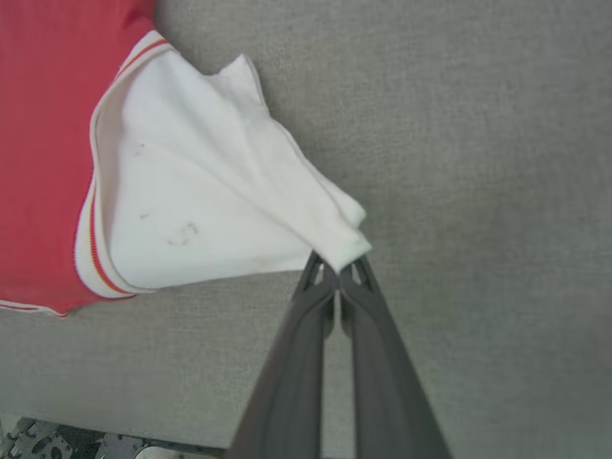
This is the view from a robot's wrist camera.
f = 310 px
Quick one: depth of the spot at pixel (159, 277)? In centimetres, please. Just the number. 16.1
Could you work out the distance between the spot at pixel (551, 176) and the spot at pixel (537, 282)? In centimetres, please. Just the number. 4.7
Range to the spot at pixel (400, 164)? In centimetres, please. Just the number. 14.3
